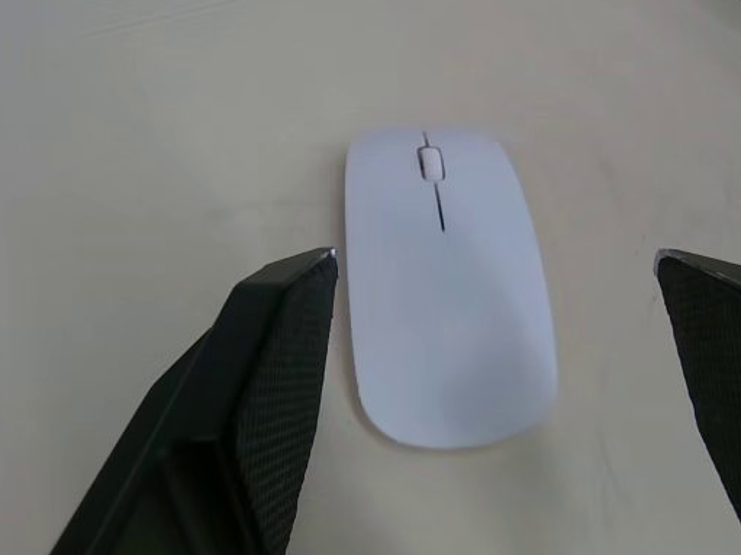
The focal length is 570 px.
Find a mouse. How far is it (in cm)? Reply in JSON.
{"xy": [445, 276], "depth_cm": 16.0}
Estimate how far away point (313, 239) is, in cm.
17.4
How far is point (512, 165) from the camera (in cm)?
20.2
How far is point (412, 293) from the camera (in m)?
0.156
